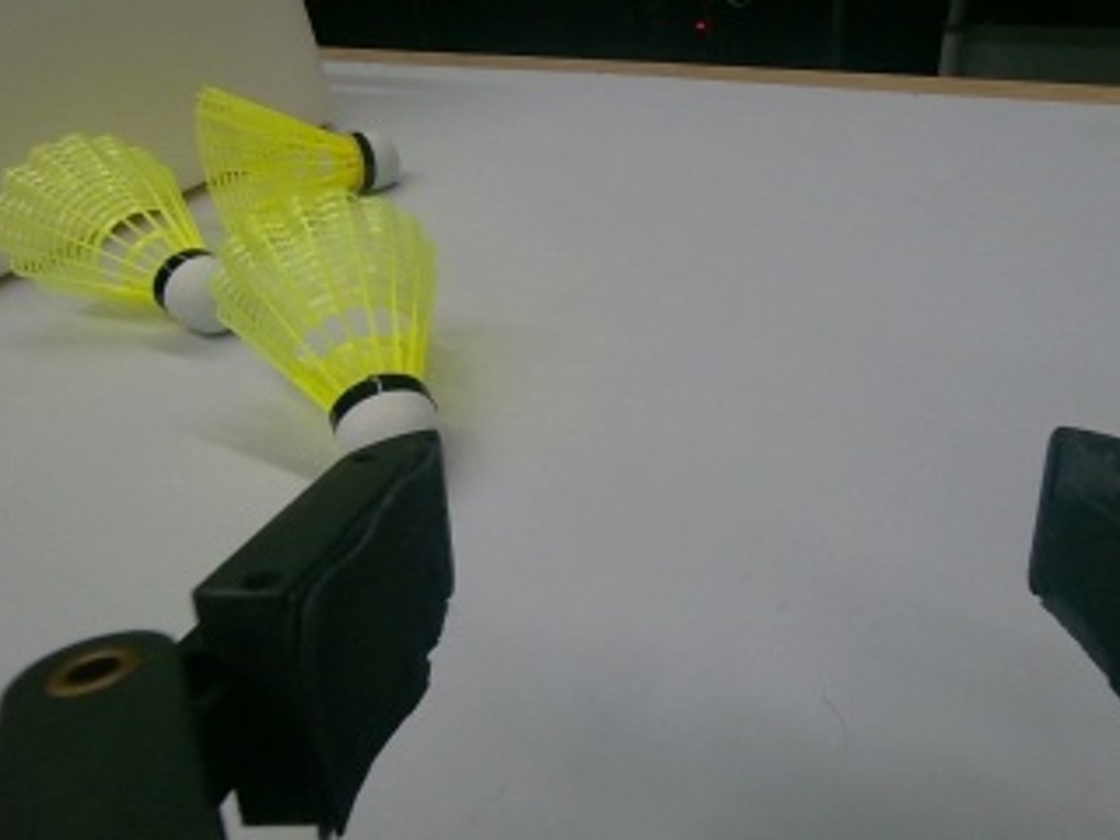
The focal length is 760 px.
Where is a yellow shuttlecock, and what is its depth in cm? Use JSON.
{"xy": [96, 229], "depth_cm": 26.5}
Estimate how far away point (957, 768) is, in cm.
13.8
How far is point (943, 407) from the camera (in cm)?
21.4
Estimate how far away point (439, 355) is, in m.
0.254
